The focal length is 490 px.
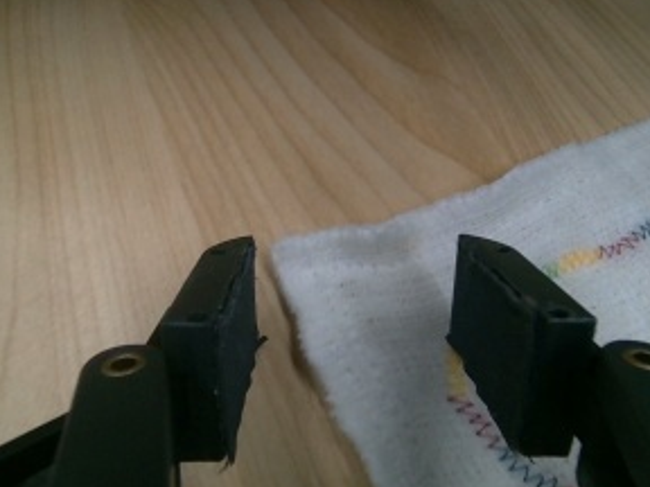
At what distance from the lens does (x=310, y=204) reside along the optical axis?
0.125 metres

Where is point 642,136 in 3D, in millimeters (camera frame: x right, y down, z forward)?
(94, -32, 146)

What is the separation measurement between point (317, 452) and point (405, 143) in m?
0.083

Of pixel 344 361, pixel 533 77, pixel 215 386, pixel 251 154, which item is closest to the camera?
pixel 215 386

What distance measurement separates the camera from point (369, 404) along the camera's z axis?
0.104 metres

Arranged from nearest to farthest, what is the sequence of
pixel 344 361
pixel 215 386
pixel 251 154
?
pixel 215 386 → pixel 344 361 → pixel 251 154

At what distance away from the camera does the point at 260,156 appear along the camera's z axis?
130 millimetres

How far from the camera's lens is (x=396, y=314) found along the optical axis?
114 mm

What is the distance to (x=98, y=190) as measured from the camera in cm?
12.1

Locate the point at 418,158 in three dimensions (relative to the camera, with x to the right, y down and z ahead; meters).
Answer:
(0.026, -0.023, 0.135)

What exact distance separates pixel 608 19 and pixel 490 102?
0.064 meters

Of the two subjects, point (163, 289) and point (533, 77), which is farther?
point (533, 77)

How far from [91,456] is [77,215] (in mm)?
82

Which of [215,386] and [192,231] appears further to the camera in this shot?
[192,231]

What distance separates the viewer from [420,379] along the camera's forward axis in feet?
0.340

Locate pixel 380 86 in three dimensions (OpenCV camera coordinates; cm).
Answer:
(1.6, -4.6, 14.5)

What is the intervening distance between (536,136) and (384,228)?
5.7 cm

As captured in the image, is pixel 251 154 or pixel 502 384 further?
pixel 251 154

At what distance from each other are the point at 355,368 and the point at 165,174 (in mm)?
68

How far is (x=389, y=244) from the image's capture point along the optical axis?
120 millimetres

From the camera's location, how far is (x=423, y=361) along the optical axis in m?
0.107

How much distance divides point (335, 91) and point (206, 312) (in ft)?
0.308

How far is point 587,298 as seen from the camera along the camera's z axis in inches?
4.75
